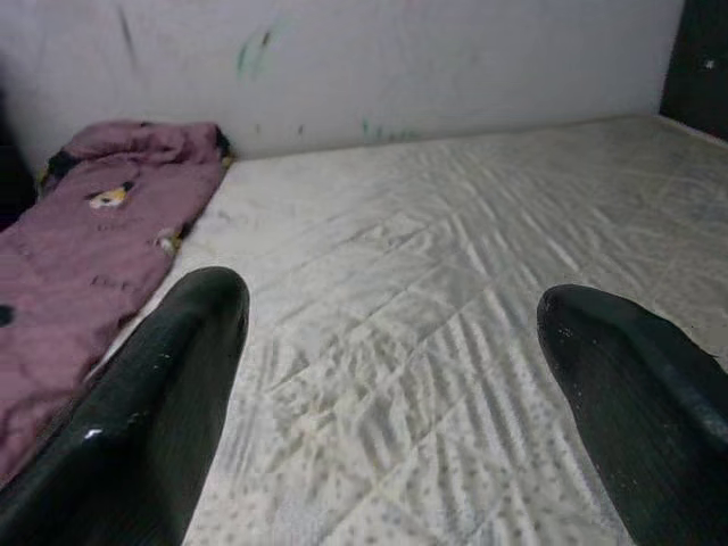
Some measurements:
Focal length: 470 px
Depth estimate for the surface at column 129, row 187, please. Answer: 110.9 centimeters
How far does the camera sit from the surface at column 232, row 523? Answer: 44.3 centimeters
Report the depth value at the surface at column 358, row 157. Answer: 122.0 centimeters
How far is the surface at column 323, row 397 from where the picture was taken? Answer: 55.9 centimeters
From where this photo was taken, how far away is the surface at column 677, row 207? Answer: 85.5 centimeters
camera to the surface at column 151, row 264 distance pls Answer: 82.2 centimeters
